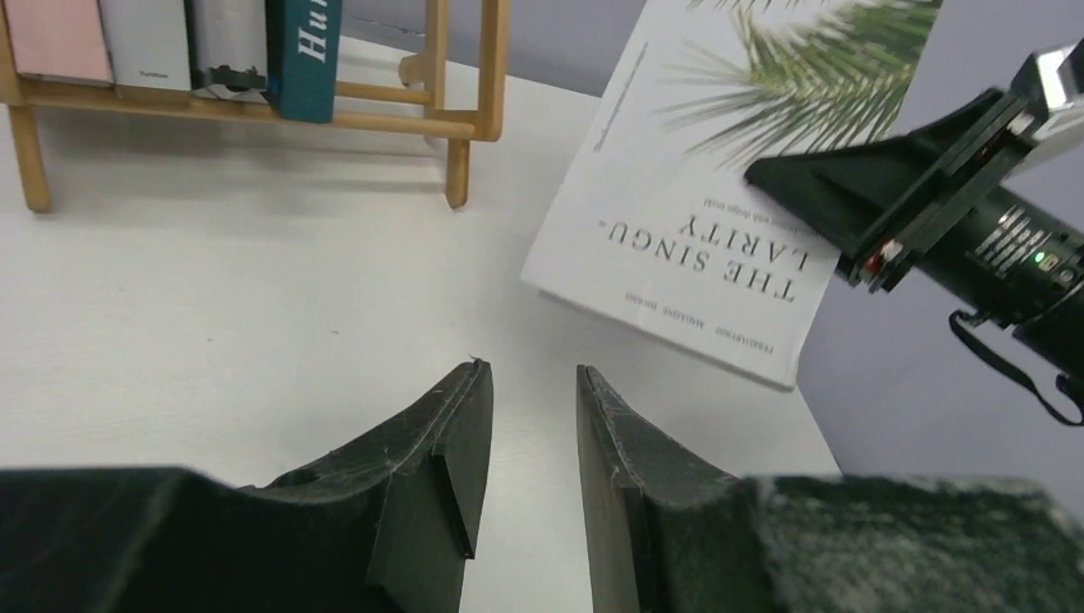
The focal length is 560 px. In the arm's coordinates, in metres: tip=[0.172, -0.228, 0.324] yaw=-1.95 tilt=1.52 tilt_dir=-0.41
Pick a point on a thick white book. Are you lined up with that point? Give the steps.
Thick white book: at (751, 79)
Going straight down, the gripper lands at: (318, 569)
Offset right in the image ≈ 0.145 m
Offset up in the image ≈ 0.249 m
Image right, in the arm's axes = (cos(yaw), sin(yaw)) = (cos(-1.95), sin(-1.95)) = (-0.370, -0.929)
Image up, in the arm's axes = (-sin(yaw), cos(yaw)) = (0.929, -0.370)
Move = offset right · image right + offset up · image up = 0.145 · (-0.370, -0.929) + 0.249 · (0.929, -0.370) = (0.178, -0.227) m
Goal = tip + move = (0.172, -0.228) + (0.178, -0.227) = (0.350, -0.455) m
Length of the move = √(0.178² + (-0.227)²) = 0.288 m
Lined up (within 0.02 m)? 0.288 ≥ 0.02, so no
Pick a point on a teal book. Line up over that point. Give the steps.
Teal book: at (313, 32)
Going straight down, the gripper lands at: (318, 569)
Offset right in the image ≈ -0.110 m
Offset up in the image ≈ 0.315 m
Image right, in the arm's axes = (cos(yaw), sin(yaw)) = (cos(-1.95), sin(-1.95)) = (-0.370, -0.929)
Image up, in the arm's axes = (-sin(yaw), cos(yaw)) = (0.929, -0.370)
Move = offset right · image right + offset up · image up = -0.110 · (-0.370, -0.929) + 0.315 · (0.929, -0.370) = (0.333, -0.014) m
Goal = tip + move = (0.172, -0.228) + (0.333, -0.014) = (0.505, -0.242) m
Length of the move = √(0.333² + (-0.014)²) = 0.333 m
Lined up before moving (within 0.02 m)? 0.333 ≥ 0.02, so no
